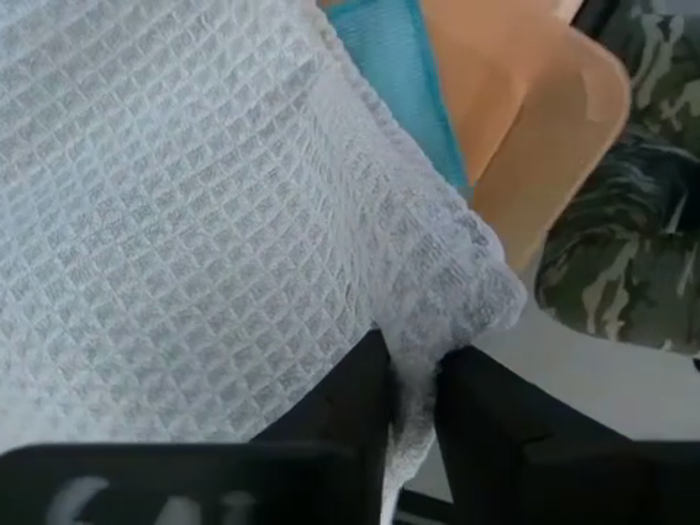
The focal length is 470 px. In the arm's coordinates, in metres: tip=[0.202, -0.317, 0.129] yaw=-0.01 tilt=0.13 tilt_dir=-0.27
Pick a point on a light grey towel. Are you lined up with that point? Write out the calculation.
Light grey towel: pixel (177, 212)
Going straight down, the gripper lands at: (405, 349)
Offset right in the picture ≈ -0.061 m
Offset up in the picture ≈ 0.019 m
Picture right, in the arm's axes = (cos(yaw), sin(yaw)) = (cos(-0.01), sin(-0.01)) = (1.000, -0.010)
Picture up, in the arm's axes = (-sin(yaw), cos(yaw)) = (0.010, 1.000)
Move = offset right * picture right + offset up * picture up = -0.061 * (1.000, -0.010) + 0.019 * (0.010, 1.000) = (-0.061, 0.020) m
Target = tip + move = (0.202, -0.317) + (-0.061, 0.020) = (0.141, -0.297) m
Length of the move = sqrt((-0.061)^2 + 0.020^2) = 0.064 m
Lined up (within 0.02 m)? 0.064 >= 0.02, so no
